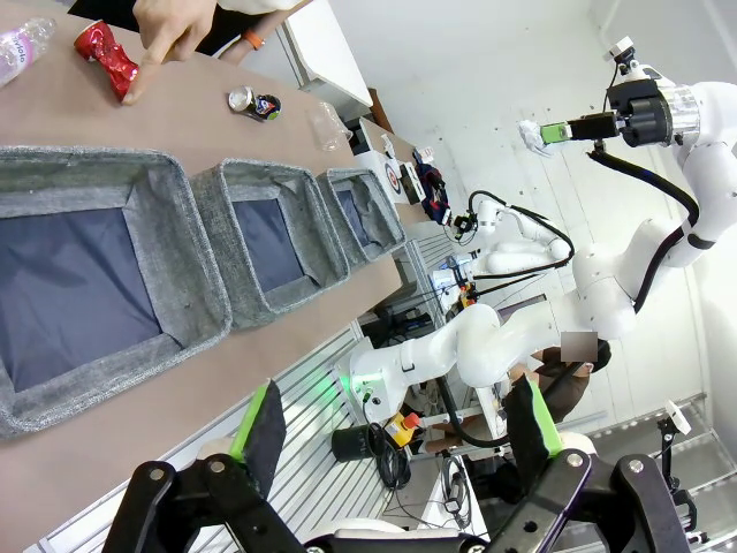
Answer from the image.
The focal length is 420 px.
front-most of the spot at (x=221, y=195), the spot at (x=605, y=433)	the spot at (x=221, y=195)
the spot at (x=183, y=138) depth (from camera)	0.6 m
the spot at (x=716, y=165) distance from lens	0.4 m
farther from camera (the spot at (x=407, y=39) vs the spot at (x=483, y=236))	the spot at (x=407, y=39)
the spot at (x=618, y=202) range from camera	3.0 m
